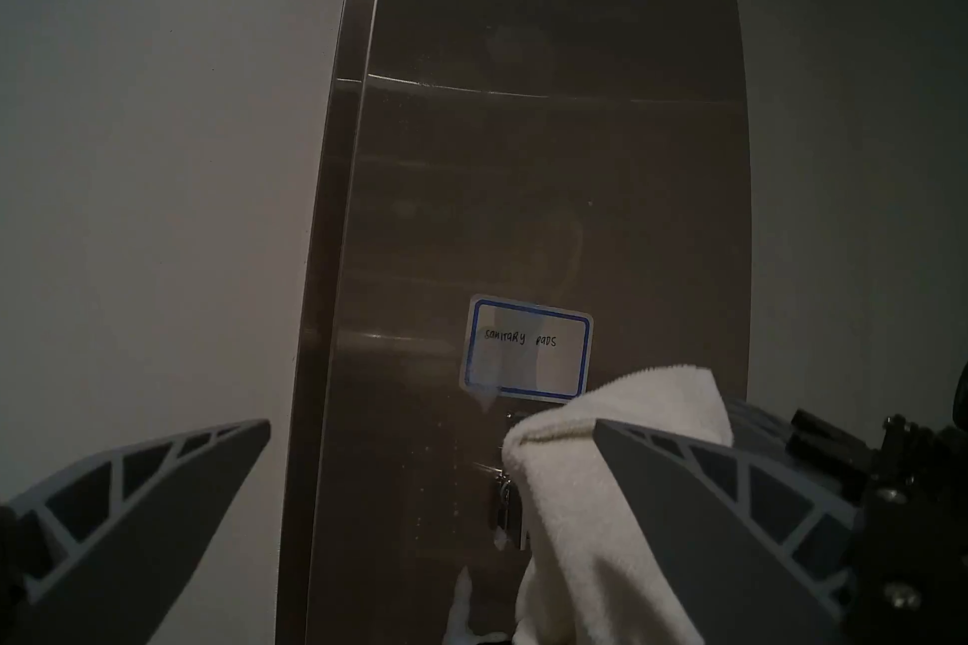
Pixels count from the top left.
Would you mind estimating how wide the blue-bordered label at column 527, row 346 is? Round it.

approximately 6 cm

